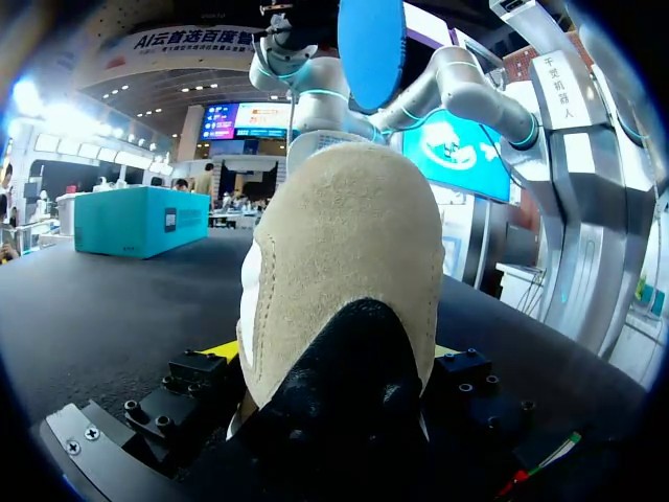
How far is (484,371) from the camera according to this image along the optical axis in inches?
2.41

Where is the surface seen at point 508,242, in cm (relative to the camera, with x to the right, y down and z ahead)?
(156.8, -12.6, 150.8)

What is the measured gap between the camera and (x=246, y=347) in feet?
0.216

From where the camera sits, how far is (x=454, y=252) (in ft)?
7.704

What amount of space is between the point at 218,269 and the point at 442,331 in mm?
336

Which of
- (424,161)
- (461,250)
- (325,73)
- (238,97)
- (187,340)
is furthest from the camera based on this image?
(238,97)

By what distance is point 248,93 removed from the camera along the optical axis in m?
5.124

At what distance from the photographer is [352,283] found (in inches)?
2.44

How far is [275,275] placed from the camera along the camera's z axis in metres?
0.064

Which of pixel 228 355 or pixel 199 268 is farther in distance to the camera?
pixel 199 268

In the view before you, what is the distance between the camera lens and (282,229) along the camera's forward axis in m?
0.066

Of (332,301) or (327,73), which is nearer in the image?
(332,301)

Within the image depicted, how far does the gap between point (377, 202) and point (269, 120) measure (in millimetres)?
7230

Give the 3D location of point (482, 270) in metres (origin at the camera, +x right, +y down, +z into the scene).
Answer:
(1.351, 0.127, 1.661)

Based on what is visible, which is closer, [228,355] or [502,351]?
[228,355]

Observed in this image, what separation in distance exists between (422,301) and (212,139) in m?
7.576

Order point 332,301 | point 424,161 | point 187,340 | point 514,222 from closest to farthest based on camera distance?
point 332,301, point 187,340, point 424,161, point 514,222

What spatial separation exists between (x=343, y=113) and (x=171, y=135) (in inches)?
312.90

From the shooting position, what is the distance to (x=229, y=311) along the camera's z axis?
0.669ft

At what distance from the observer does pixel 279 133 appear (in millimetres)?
5799

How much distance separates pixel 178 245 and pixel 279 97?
23.093ft

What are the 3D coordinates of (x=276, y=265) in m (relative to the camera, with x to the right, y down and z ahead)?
(-0.017, 0.003, 0.064)

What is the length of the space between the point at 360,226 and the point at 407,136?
1604 millimetres
